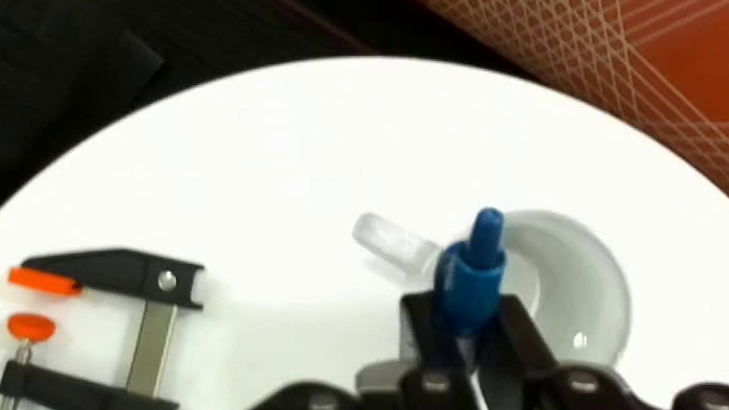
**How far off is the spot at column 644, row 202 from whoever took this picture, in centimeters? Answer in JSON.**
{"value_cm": 47}

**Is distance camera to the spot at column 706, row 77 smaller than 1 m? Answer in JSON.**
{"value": true}

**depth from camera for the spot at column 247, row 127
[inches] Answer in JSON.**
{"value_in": 18}

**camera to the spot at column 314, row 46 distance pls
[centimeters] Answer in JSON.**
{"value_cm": 121}

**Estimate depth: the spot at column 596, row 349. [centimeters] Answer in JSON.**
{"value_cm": 35}

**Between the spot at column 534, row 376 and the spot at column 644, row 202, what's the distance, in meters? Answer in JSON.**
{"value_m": 0.36}

